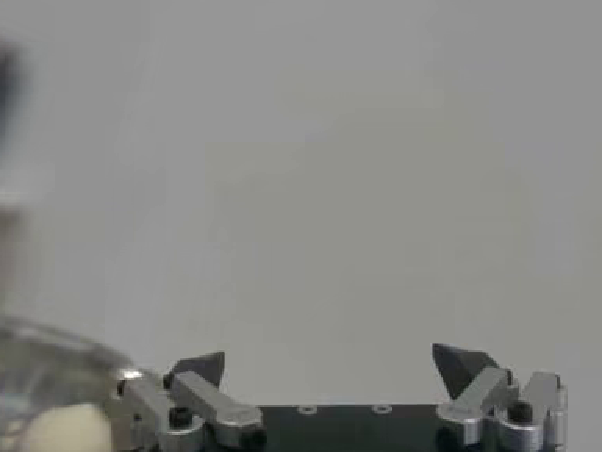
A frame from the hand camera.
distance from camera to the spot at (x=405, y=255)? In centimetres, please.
~57.9 cm.

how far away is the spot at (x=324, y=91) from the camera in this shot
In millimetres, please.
~655 mm.

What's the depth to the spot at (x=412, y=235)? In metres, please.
~0.575 m.

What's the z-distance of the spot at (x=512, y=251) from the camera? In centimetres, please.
~50.6 cm.

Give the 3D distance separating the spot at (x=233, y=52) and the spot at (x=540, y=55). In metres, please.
~0.419 m.

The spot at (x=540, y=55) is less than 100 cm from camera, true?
Yes.

